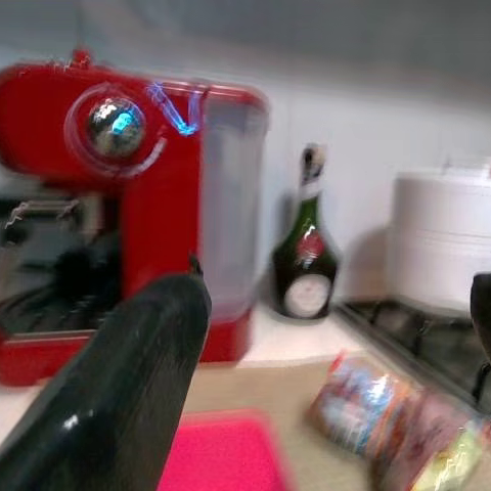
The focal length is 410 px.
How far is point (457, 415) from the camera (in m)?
0.25
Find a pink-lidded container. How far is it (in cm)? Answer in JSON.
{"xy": [223, 450], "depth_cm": 20.7}
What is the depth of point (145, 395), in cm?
6.3
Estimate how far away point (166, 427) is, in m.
0.07
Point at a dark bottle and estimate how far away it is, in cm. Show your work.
Location: (305, 261)
Edge pixels: (304, 150), (304, 318)
Span in pixels = 318 - 150 = 168 px
Physical span ~ 23.3 cm
Depth = focal length * physical span / span in pixels = 410 * 23.3 / 168 = 56.9 cm
